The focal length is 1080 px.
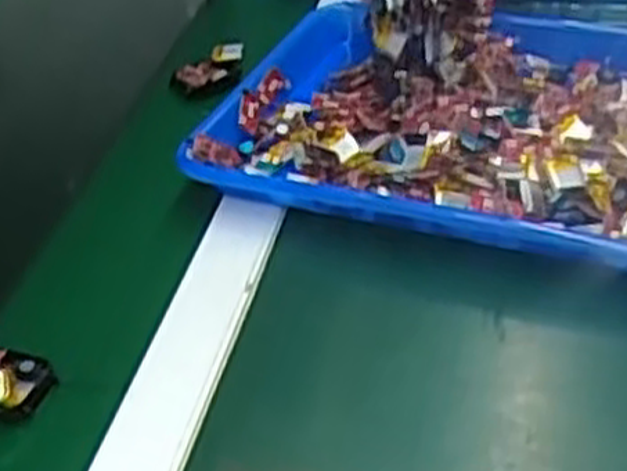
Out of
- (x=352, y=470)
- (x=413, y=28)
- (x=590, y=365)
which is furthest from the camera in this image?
(x=413, y=28)

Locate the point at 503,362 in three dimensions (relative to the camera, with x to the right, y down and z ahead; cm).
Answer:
(8.8, 5.9, 51.4)

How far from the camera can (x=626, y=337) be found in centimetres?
53.1

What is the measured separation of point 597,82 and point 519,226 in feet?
0.564

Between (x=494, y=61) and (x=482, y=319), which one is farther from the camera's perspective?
(x=494, y=61)

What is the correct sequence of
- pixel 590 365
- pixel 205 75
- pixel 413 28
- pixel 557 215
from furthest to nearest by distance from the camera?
pixel 205 75
pixel 413 28
pixel 557 215
pixel 590 365

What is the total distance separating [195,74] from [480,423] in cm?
37.6

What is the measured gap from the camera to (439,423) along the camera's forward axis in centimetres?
48.9

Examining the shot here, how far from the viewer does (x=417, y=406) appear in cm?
49.7

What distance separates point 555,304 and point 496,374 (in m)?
0.076

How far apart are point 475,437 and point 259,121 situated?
277 millimetres

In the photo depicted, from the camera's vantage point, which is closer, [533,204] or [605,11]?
[533,204]

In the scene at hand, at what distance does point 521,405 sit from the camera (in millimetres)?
489

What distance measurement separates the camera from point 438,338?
21.25 inches

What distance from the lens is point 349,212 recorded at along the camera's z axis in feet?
1.946

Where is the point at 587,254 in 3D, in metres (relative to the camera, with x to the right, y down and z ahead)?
(0.136, 0.009, 0.546)

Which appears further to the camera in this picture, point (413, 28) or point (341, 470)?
point (413, 28)

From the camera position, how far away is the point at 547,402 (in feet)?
1.606

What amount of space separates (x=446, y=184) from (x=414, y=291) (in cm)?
6.0

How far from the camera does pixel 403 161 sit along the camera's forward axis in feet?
2.064

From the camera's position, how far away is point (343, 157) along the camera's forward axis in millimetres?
631

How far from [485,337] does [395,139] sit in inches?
5.67

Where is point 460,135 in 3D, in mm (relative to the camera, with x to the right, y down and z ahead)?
(85, -59, 628)
